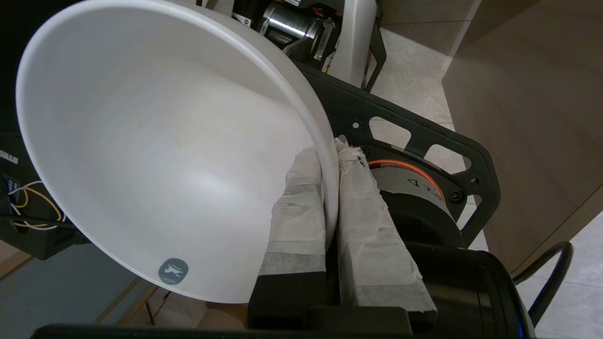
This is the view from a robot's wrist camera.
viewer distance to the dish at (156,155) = 0.184 m.
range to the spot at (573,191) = 0.263 m.
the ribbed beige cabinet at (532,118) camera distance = 0.370 m.
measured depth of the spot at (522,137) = 0.379 m.
